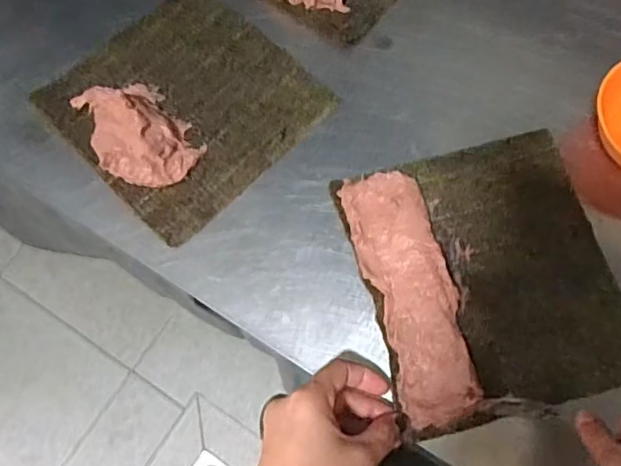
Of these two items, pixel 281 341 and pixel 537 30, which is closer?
pixel 281 341

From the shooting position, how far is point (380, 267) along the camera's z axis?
433mm

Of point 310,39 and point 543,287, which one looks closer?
point 543,287

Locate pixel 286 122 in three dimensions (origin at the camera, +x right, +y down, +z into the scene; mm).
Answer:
(-20, -94, 489)

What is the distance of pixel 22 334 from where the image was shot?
4.333 feet

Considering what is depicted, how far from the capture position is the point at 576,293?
41.7 cm

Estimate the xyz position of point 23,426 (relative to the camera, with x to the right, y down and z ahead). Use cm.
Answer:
(-58.4, 39.2, 127.2)

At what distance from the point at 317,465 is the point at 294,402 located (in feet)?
0.126

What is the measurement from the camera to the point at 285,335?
1.428 feet

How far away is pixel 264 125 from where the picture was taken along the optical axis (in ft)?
1.609

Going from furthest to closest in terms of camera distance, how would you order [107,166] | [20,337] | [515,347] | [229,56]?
[20,337]
[229,56]
[107,166]
[515,347]

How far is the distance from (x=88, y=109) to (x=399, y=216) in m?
0.279

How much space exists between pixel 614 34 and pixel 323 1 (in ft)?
0.857

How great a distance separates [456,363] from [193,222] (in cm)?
22.8

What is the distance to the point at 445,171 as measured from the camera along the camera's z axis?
462 millimetres

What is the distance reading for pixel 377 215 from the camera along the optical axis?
445mm

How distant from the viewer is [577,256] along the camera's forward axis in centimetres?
42.4

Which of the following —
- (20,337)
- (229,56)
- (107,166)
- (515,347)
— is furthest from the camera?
(20,337)

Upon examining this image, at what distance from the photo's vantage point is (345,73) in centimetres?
49.8

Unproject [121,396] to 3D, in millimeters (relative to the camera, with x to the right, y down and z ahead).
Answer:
(-386, 335, 1260)

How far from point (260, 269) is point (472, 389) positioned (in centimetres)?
17.8

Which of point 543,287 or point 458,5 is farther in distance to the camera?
point 458,5

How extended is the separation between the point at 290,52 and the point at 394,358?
28.0 cm
